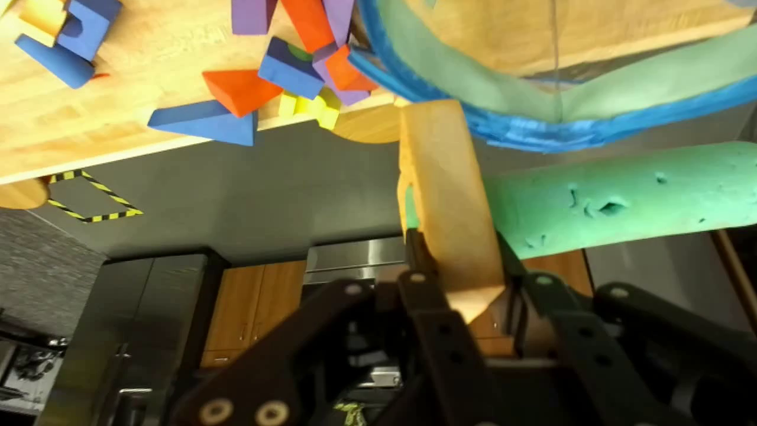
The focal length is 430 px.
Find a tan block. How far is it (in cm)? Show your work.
Position in the image: (447, 177)
Edges: (417, 105), (471, 320)
Size in the image = √((471 − 417)² + (320 − 105)²) = 222 px
Physical size ≈ 8.7 cm
Distance = focal length × physical size ÷ size in the image = 430 × 8.7 ÷ 222 = 16.9 cm
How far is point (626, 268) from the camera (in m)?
2.139
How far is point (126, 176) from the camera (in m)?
2.306
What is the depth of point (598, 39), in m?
0.501
